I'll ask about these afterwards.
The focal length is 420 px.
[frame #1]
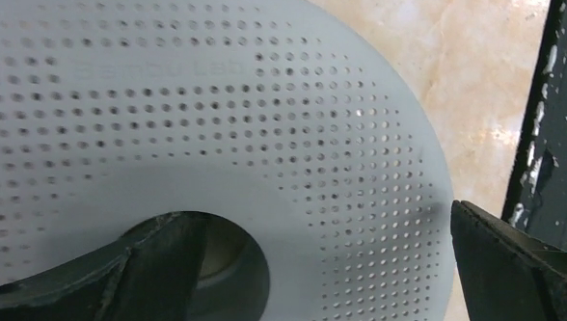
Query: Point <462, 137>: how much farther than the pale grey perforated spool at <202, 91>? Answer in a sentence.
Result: With the pale grey perforated spool at <202, 91> set to zero depth, point <462, 137> sits at 3.8 inches.
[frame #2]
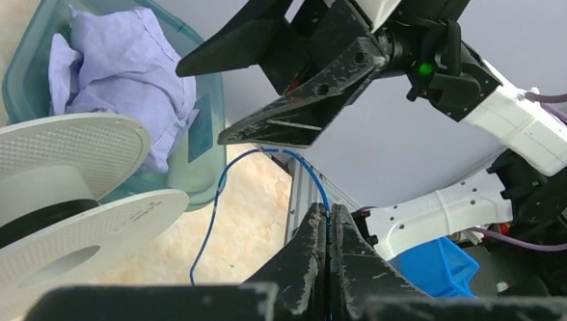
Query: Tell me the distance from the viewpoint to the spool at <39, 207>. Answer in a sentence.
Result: The distance from the camera to the spool at <39, 207> is 11.5 inches.
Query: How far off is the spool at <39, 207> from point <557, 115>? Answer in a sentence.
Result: The Euclidean distance from point <557, 115> to the spool at <39, 207> measures 22.6 inches.
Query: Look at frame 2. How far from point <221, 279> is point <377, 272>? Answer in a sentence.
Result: The vector from point <377, 272> to point <221, 279> has a length of 19.7 inches.
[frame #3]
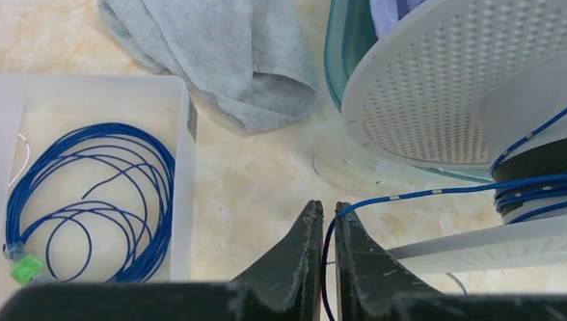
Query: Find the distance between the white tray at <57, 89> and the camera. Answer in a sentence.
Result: The white tray at <57, 89> lies at roughly 13.8 inches from the camera.
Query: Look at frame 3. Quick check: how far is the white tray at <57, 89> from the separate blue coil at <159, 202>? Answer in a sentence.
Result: As the crow flies, the white tray at <57, 89> to the separate blue coil at <159, 202> is 4.7 inches.
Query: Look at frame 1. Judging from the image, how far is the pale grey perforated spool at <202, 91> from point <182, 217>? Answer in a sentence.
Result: The 3D distance between the pale grey perforated spool at <202, 91> and point <182, 217> comes to 1.5 inches.
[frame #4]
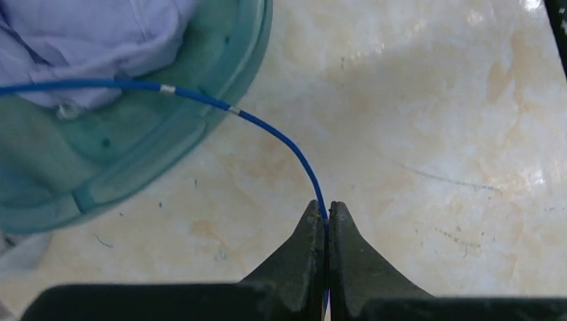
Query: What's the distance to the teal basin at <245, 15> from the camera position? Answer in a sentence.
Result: From where the picture was taken, the teal basin at <245, 15> is about 9.0 inches away.
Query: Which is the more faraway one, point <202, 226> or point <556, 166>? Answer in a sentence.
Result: Seen from the camera, of point <202, 226> and point <556, 166> the further one is point <202, 226>.
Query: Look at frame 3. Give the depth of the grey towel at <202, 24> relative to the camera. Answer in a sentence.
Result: The estimated depth of the grey towel at <202, 24> from the camera is 14.2 inches.
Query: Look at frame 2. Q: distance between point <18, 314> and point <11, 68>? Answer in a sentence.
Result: Going straight from point <18, 314> to point <11, 68> covers 8.6 inches.
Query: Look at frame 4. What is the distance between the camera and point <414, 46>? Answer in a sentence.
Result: The camera is separated from point <414, 46> by 11.1 inches.
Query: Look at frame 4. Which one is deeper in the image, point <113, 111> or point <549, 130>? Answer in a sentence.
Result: Between point <549, 130> and point <113, 111>, the object deeper in the scene is point <113, 111>.
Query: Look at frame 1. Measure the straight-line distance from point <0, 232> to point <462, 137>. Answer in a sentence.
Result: A string stretched from point <0, 232> to point <462, 137> would measure 8.0 inches.
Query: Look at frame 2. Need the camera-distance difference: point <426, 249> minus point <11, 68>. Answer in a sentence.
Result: The depth of point <426, 249> exceeds that of point <11, 68> by 19.6 inches.
